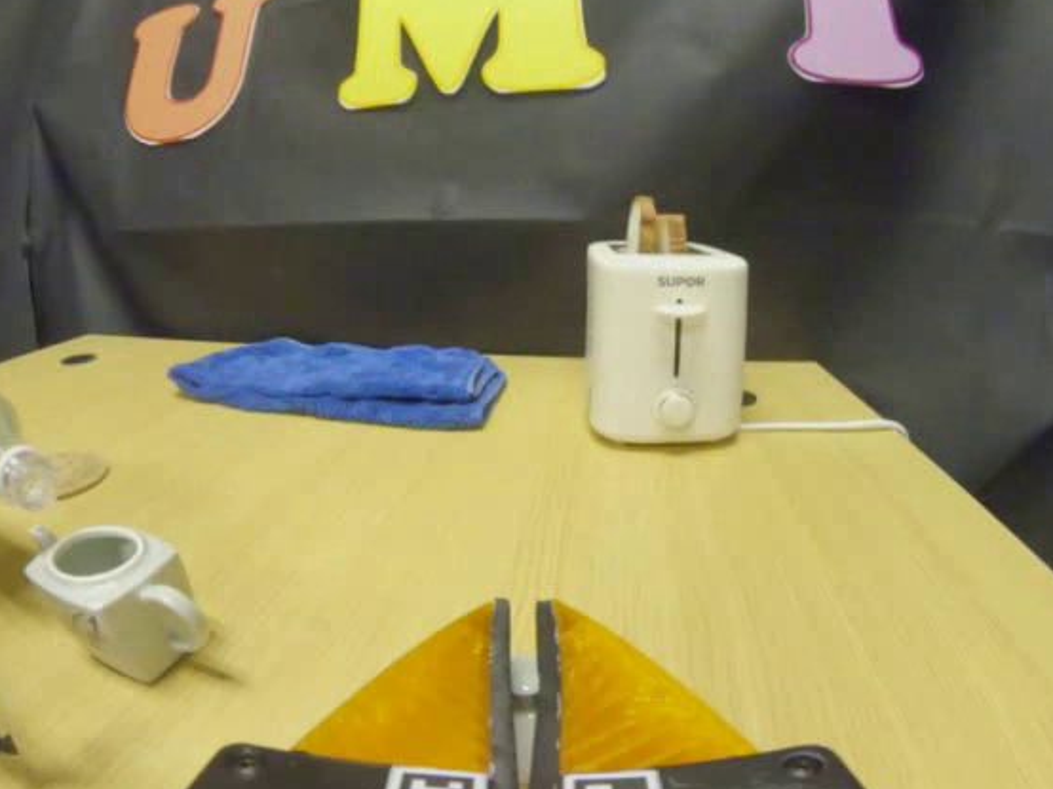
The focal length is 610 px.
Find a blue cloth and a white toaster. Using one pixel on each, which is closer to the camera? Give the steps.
Blue cloth: pixel (398, 386), depth: about 55.2 cm
White toaster: pixel (668, 295), depth: about 44.3 cm
Depths: 44.3 < 55.2
Closer: white toaster
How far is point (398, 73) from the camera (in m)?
0.689
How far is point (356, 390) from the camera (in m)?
0.553
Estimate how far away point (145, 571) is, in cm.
19.0
